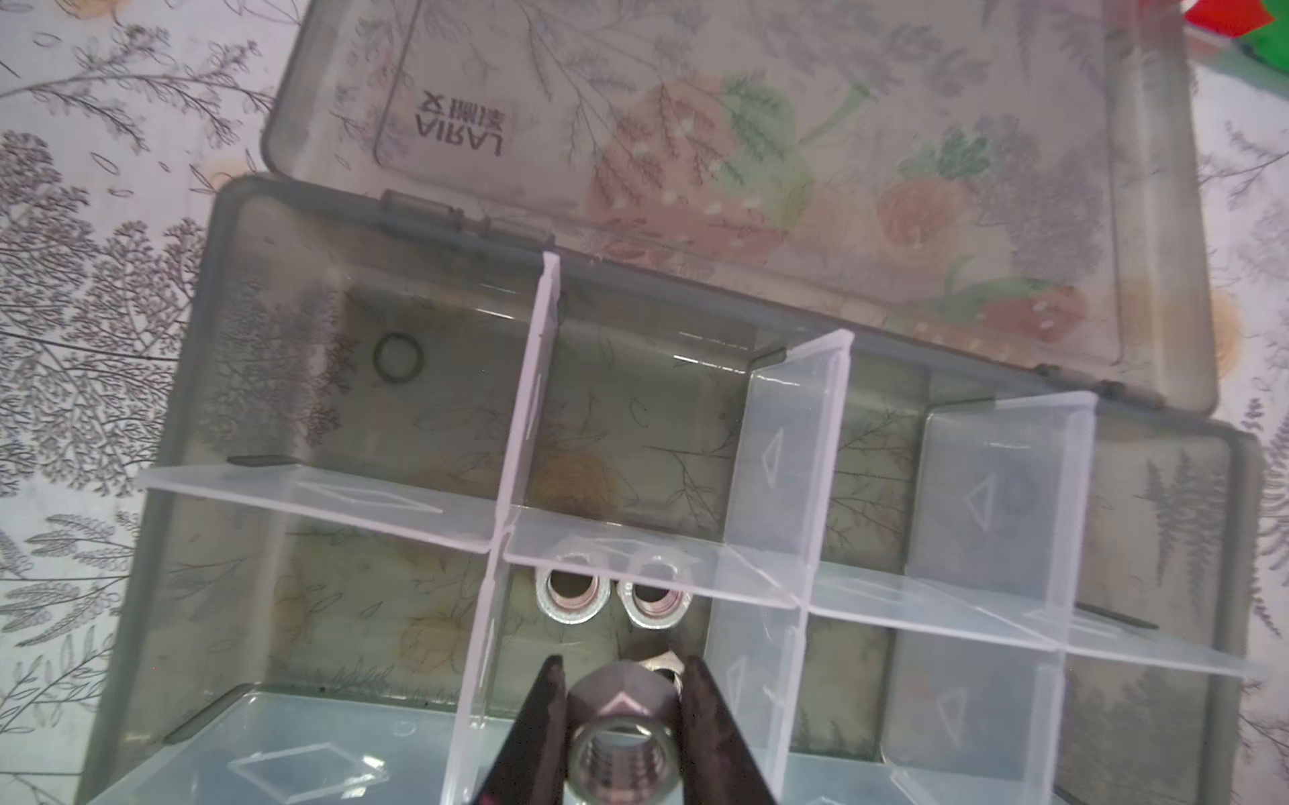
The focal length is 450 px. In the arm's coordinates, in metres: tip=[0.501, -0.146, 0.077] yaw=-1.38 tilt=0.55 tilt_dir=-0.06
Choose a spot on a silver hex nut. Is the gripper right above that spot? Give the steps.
Silver hex nut: pixel (622, 725)
Going straight down, the gripper lands at: (622, 683)
Offset right in the image ~ -0.001 m
Offset up in the image ~ -0.002 m
Image right, in the arm's axes = (cos(yaw), sin(yaw)) = (cos(-1.38), sin(-1.38)) = (0.190, -0.982)
Image up, in the arm's axes = (-sin(yaw), cos(yaw)) = (0.982, 0.190)
Move = offset right * image right + offset up * image up = -0.001 * (0.190, -0.982) + (-0.002) * (0.982, 0.190) = (-0.002, 0.001) m
New position = tip + move = (0.501, -0.146) + (-0.002, 0.001) = (0.499, -0.145) m
Length of the move = sqrt((-0.002)**2 + 0.001**2) = 0.002 m
Lined up (within 0.02 m)? 0.002 < 0.02, so yes
